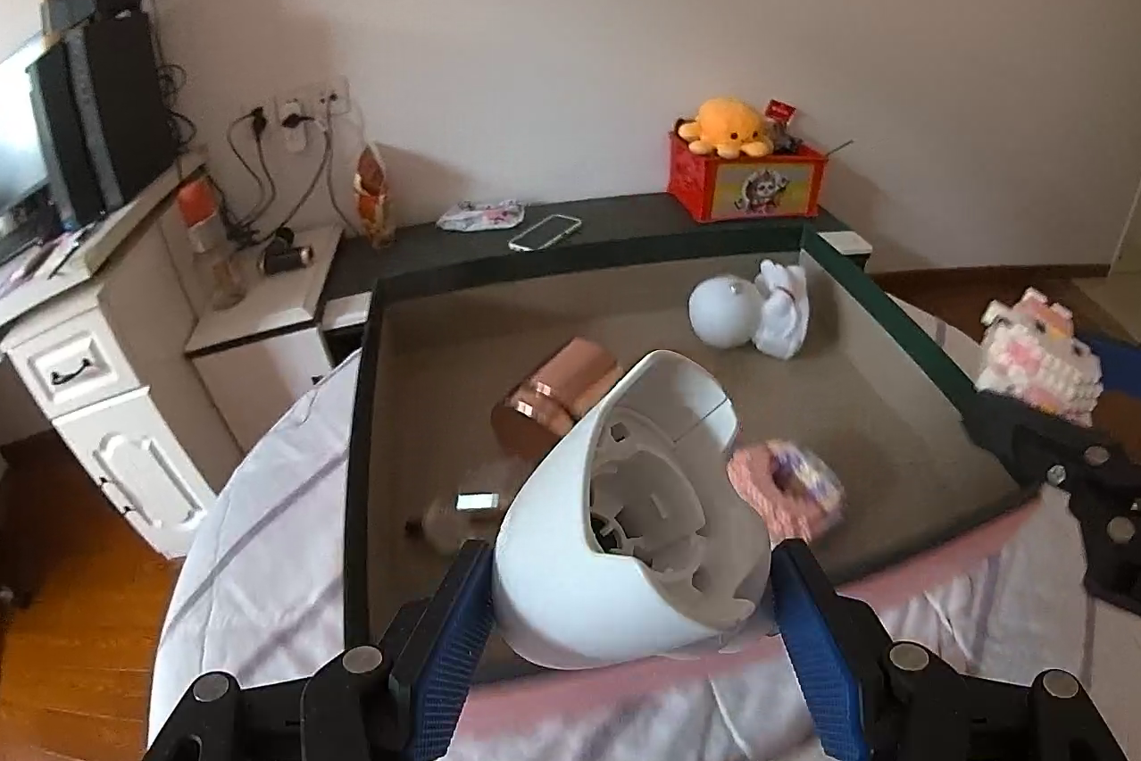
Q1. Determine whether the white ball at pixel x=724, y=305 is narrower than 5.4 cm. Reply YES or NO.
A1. YES

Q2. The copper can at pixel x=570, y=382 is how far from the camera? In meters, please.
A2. 0.238

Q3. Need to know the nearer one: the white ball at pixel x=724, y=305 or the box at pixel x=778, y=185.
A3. white ball

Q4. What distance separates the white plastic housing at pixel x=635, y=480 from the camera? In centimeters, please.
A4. 10.3

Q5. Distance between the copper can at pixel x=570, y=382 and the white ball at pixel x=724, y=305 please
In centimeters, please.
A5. 10.9

